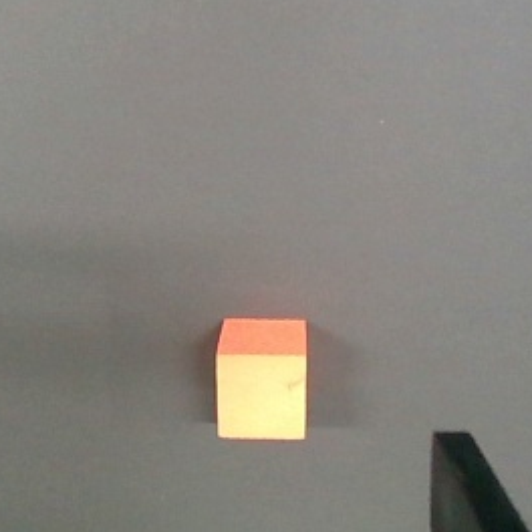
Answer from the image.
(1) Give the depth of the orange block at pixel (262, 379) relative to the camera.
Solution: About 52.8 cm.
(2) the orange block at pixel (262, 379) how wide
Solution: About 6.3 cm, judging by the image.
